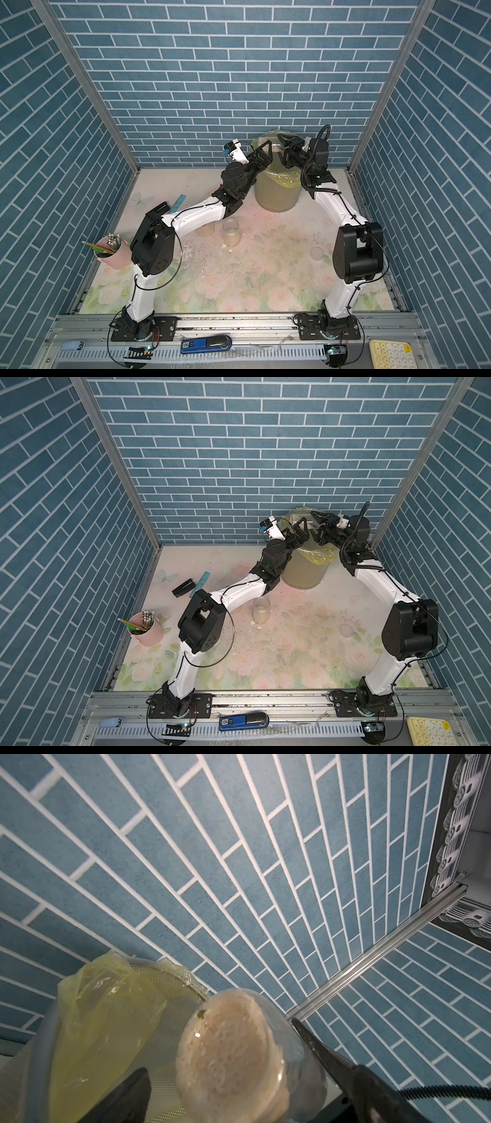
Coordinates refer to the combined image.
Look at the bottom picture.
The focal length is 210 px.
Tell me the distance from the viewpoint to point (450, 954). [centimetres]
Looks like 53.2 cm.
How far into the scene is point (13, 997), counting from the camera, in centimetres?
30.7 cm.
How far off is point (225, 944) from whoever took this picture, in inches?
Looks like 15.8 in.
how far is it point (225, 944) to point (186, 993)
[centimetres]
Approximately 13.8 cm.
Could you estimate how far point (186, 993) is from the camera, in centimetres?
Looks like 28.3 cm.
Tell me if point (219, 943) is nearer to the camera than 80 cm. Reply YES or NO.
YES
